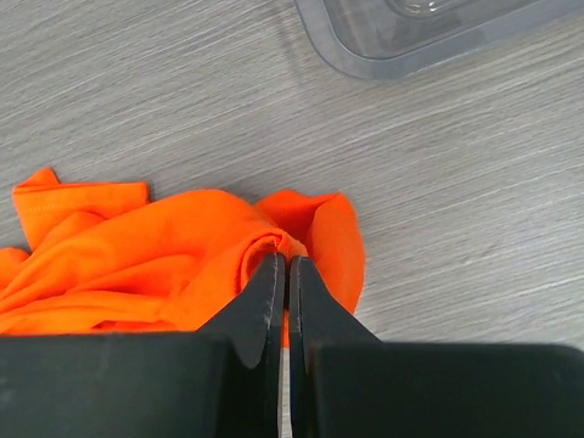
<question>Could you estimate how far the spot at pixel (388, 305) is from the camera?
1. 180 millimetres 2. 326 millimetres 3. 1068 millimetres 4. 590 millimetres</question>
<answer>2</answer>
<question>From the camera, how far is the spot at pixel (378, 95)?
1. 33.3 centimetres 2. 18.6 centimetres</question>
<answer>1</answer>
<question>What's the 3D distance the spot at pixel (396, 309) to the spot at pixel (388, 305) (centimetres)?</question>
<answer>0.5 centimetres.</answer>
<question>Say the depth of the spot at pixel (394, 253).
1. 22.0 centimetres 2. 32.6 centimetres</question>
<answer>2</answer>
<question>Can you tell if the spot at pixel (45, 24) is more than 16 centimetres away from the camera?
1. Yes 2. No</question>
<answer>1</answer>
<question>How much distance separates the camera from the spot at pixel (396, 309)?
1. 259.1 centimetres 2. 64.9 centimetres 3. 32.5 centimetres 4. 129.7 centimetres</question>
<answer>3</answer>
